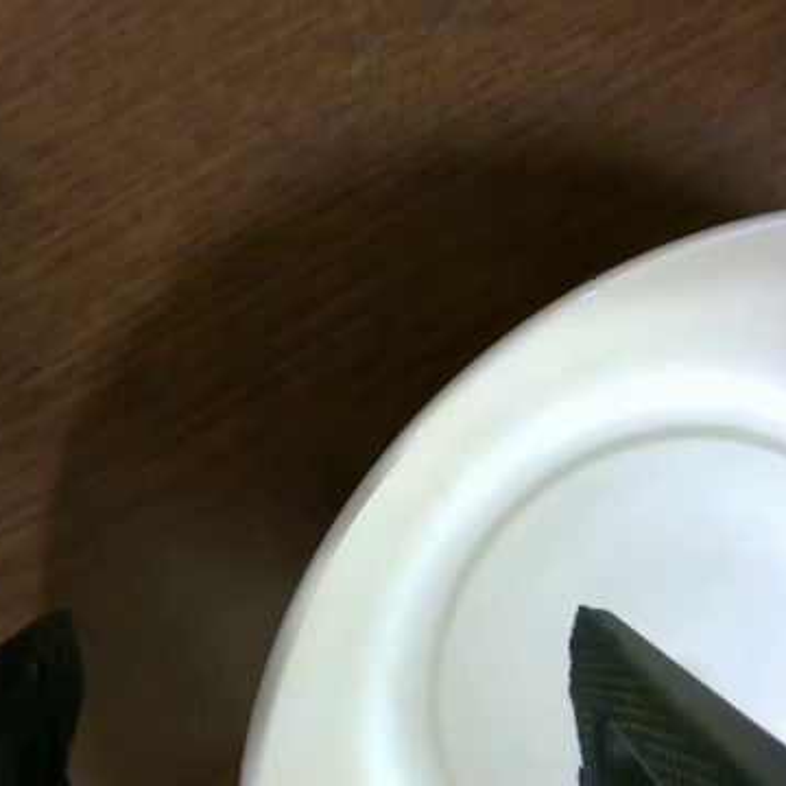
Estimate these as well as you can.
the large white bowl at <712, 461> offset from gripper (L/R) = right 9.0 centimetres
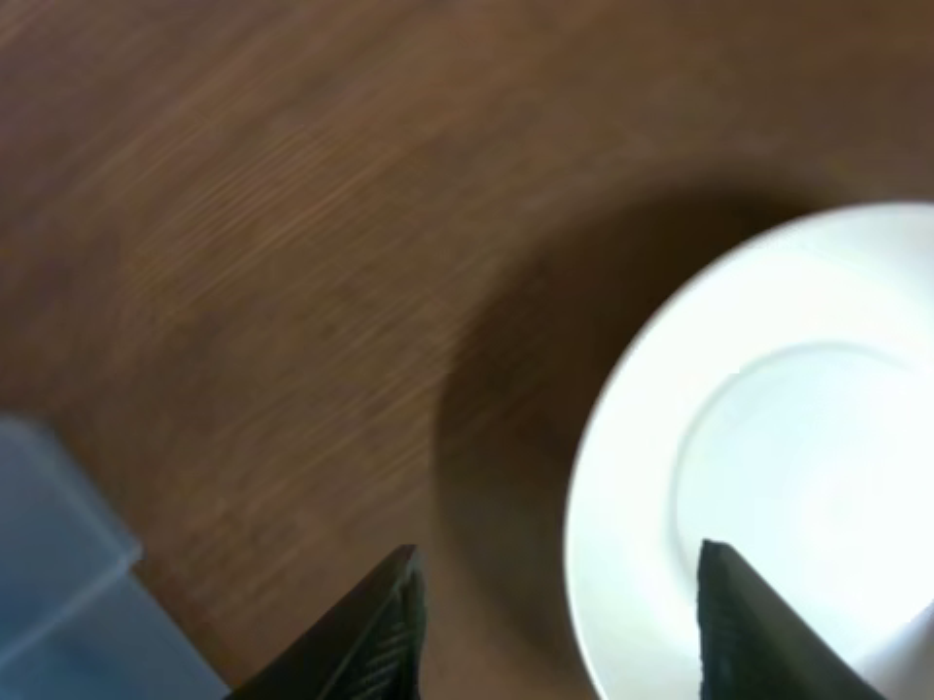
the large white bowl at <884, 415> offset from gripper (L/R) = right 12.4 centimetres
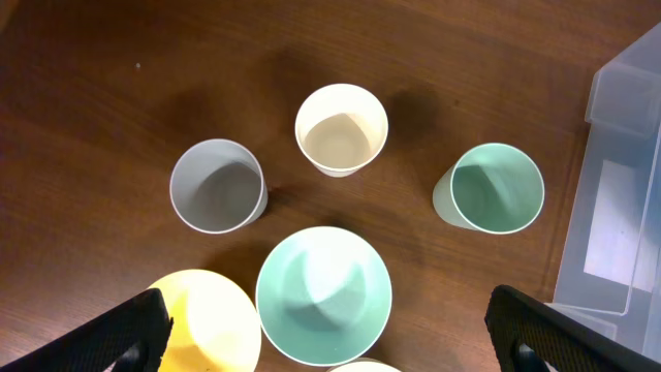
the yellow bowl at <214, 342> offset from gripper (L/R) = left 11.6 centimetres
